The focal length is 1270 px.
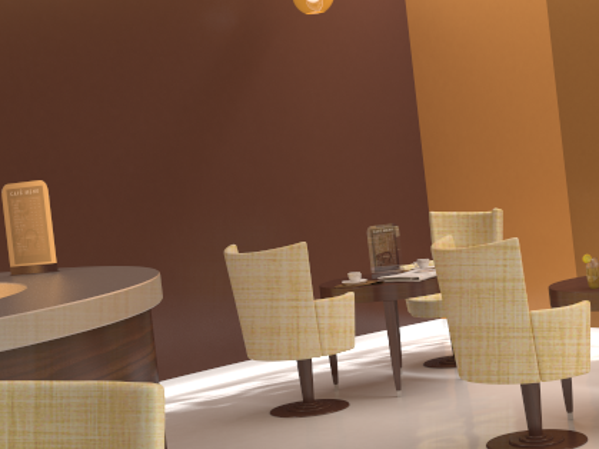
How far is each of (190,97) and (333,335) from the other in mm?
2398

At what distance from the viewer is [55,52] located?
8.10 m

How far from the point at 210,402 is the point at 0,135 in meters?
2.16

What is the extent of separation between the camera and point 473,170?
967 cm

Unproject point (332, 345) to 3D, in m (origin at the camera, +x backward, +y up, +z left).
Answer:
(-7.28, -0.69, -0.19)

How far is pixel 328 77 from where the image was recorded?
9.64 metres

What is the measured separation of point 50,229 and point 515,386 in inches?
127

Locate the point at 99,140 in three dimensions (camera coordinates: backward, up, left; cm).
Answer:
(-832, 55, 132)

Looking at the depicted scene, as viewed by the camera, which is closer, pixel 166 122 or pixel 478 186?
pixel 166 122

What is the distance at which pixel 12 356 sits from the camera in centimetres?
383

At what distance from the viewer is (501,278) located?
18.8ft

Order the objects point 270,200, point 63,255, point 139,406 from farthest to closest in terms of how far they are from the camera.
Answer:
point 270,200 > point 63,255 > point 139,406

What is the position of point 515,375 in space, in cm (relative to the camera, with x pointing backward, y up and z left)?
(-580, -68, -98)

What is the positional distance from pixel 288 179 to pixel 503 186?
1596 millimetres

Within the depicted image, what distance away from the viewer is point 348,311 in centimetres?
736

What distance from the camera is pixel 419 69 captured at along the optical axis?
10045mm

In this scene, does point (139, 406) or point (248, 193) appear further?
point (248, 193)

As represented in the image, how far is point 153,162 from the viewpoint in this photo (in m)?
8.64

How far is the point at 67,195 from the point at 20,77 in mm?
809

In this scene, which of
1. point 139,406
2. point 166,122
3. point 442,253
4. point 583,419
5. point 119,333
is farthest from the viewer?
point 166,122

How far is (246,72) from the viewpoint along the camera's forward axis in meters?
9.18

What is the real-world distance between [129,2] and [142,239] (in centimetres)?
161

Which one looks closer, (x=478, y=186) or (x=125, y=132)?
(x=125, y=132)
